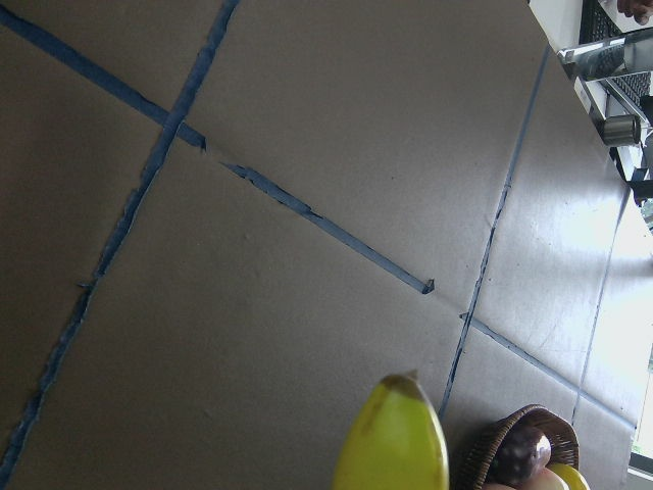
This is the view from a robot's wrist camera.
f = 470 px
farther-by the spot at [336, 286] vs the spot at [96, 69] = 13.5 cm
farther-by the spot at [443, 129] vs the spot at [5, 74] = 25.4 cm
farther-by the spot at [580, 91] vs the spot at [232, 317] = 48.2 cm
distance camera to the spot at [330, 304] = 39.8 cm
